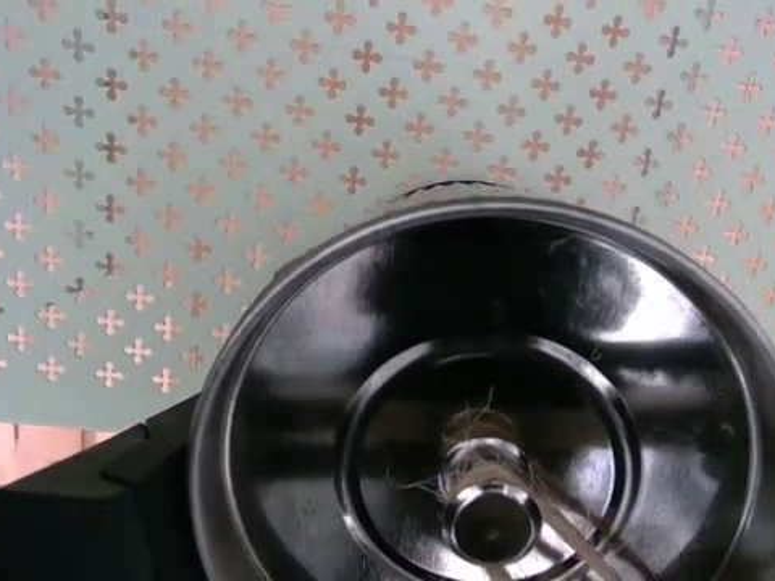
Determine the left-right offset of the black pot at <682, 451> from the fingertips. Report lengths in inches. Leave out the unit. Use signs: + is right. 1.1
